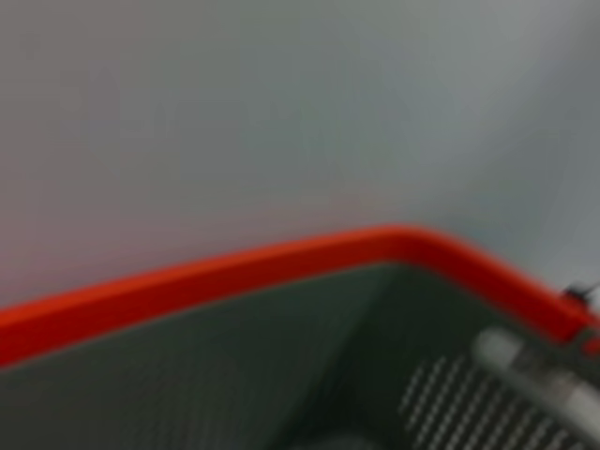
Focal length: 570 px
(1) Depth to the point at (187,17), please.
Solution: 21.6 cm
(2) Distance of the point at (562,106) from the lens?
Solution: 42.3 cm
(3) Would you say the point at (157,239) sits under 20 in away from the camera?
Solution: Yes
